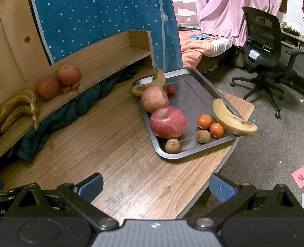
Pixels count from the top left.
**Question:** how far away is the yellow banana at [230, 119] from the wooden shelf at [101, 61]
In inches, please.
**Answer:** Approx. 17.0 inches

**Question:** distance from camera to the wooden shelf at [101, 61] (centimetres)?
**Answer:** Approx. 51.0 centimetres

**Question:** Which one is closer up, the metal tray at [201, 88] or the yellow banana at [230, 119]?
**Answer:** The yellow banana

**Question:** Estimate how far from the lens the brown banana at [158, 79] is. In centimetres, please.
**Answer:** Approx. 45.0 centimetres

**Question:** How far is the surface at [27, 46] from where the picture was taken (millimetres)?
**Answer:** Approx. 329 millimetres

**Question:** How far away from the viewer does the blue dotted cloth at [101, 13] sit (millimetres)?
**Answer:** Approx. 444 millimetres

